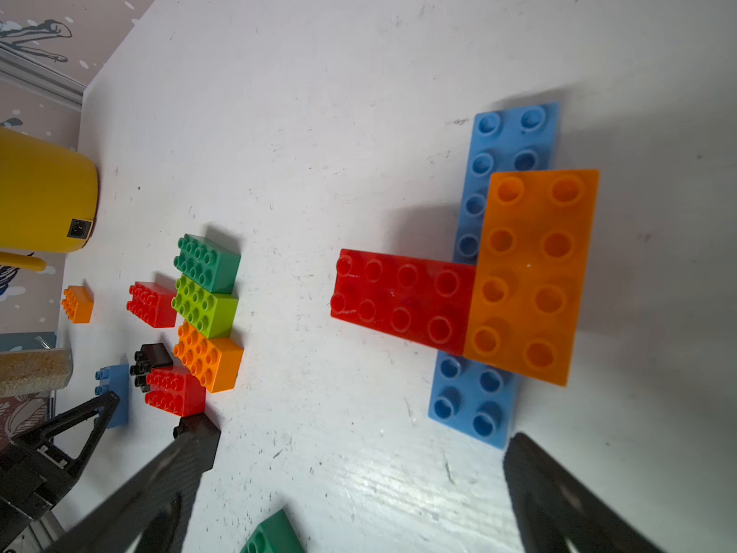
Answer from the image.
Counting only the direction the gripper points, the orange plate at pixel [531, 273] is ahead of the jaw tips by 2.8 centimeters.
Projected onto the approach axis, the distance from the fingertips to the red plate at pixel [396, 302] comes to 5.1 centimeters.
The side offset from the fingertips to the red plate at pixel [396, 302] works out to 1.8 centimeters right.
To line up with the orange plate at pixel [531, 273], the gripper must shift right.
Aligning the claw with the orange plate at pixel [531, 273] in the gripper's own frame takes 5.7 centimeters right and 4.3 centimeters up.
